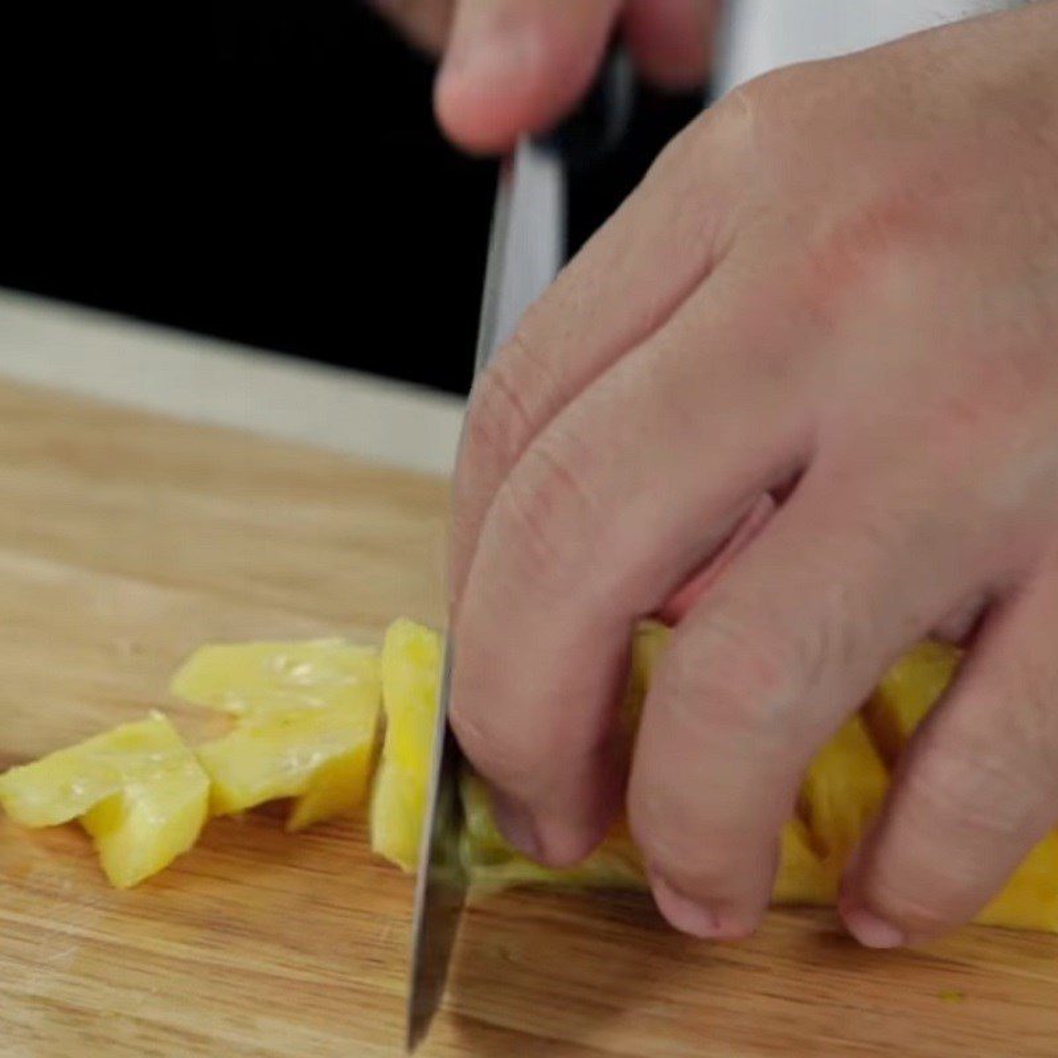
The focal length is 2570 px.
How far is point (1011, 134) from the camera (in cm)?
26.2
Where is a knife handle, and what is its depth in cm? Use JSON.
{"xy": [597, 115], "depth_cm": 42.6}
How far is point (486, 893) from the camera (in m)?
0.298
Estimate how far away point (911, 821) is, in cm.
26.3
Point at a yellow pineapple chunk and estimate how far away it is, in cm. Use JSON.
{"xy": [405, 739], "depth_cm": 30.0}
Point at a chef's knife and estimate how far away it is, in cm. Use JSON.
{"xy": [501, 311], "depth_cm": 32.6}
